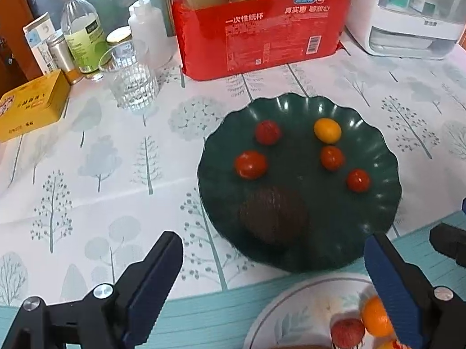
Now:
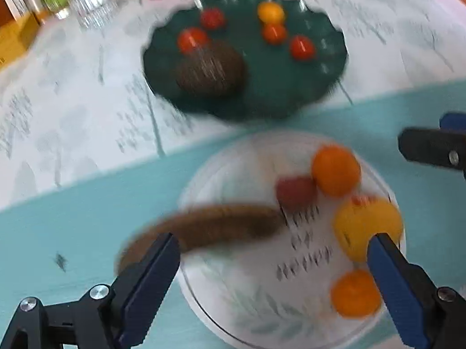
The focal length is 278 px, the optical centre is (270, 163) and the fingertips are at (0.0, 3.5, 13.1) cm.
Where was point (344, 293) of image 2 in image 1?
out of view
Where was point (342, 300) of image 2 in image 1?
out of view
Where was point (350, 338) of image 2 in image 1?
out of view
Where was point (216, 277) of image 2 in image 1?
out of view
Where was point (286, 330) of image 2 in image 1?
out of view
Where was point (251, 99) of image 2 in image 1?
[312, 247]
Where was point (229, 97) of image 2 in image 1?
[291, 245]
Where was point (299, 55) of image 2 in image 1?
[355, 189]
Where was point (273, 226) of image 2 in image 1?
out of view
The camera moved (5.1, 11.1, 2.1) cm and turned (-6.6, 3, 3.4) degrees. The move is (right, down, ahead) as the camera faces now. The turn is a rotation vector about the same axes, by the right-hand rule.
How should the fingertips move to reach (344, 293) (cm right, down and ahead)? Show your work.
Match in image 1: out of view, so can't triangulate
Depth: about 17.9 cm
Right of the camera: about 5.3 cm
Down from the camera: about 9.4 cm
From the fingertips = (right, down, depth) - fingertips = (5.3, 9.4, 17.9) - (0.0, 3.5, 13.1) = (5.3, 5.9, 4.8) cm
Would the fingertips close on that exact spot? no
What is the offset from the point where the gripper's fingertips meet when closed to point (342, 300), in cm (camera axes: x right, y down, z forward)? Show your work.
Match in image 1: out of view, so can't triangulate
Depth: about 17.8 cm
Right of the camera: about 5.2 cm
Down from the camera: about 9.9 cm
From the fingertips = (right, down, depth) - fingertips = (5.2, 9.9, 17.8) - (0.0, 3.5, 13.1) = (5.2, 6.4, 4.7) cm
Would the fingertips close on that exact spot? no
